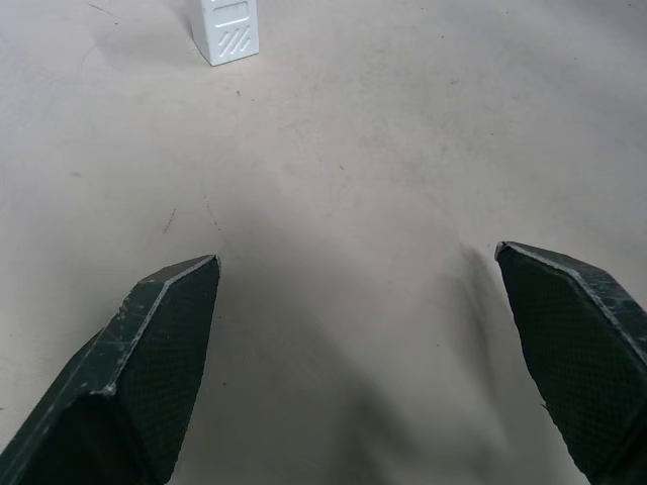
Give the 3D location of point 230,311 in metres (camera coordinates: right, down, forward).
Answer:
(-0.023, 0.017, 0.099)

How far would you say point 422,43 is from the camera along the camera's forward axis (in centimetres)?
16.6

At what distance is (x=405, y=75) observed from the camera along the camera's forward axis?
154 millimetres

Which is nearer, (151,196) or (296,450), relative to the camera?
(296,450)

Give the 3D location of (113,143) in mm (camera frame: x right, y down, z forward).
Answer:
(-68, -33, 128)

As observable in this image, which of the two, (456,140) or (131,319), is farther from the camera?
(456,140)

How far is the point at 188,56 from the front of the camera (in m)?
0.155

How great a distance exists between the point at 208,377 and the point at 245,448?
17mm

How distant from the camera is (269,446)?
8.3 cm

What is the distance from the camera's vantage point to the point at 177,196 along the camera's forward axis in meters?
0.118

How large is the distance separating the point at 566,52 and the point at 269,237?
6.14 inches

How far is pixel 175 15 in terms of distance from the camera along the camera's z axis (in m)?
0.169

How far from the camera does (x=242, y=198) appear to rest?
0.389 ft

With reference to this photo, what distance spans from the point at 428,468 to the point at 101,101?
150mm

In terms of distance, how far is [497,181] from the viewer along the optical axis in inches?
5.01

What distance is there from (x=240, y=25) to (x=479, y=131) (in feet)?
0.313

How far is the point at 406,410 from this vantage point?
89 mm

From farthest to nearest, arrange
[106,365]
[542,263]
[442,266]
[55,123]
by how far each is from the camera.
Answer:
[55,123] → [442,266] → [542,263] → [106,365]

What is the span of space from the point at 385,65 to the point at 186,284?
0.122 m

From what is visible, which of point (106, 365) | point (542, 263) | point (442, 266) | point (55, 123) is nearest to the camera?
point (106, 365)

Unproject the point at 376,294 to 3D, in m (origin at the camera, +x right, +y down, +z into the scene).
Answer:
(0.014, 0.013, 0.104)

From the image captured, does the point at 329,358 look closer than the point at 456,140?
Yes

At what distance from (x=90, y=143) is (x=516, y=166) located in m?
0.139
